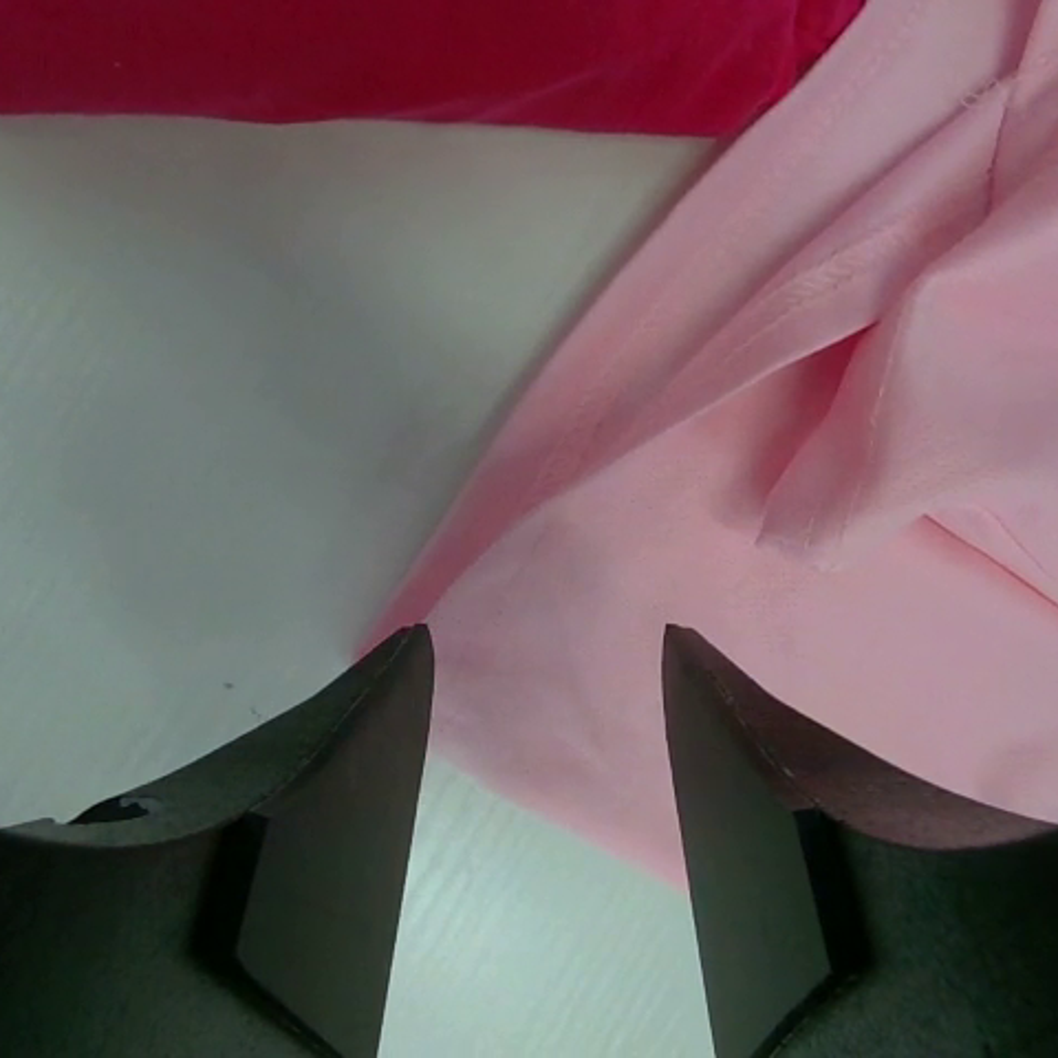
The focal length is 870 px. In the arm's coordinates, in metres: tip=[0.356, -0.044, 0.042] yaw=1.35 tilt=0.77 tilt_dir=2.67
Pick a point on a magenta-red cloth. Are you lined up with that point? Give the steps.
Magenta-red cloth: pixel (329, 56)
Where the gripper would land if it went straight down: (508, 600)
Offset right in the image ≈ -0.032 m
Offset up in the image ≈ 0.094 m
Image right, in the arm's axes = (cos(yaw), sin(yaw)) = (cos(1.35), sin(1.35)) = (0.219, 0.976)
Image up, in the arm's axes = (-sin(yaw), cos(yaw)) = (-0.976, 0.219)
Move = offset right × image right + offset up × image up = -0.032 × (0.219, 0.976) + 0.094 × (-0.976, 0.219) = (-0.099, -0.011) m
Target = tip + move = (0.356, -0.044) + (-0.099, -0.011) = (0.257, -0.055) m
Length of the move = √((-0.099)² + (-0.011)²) = 0.100 m
Lined up (within 0.02 m)? 0.100 ≥ 0.02, so no
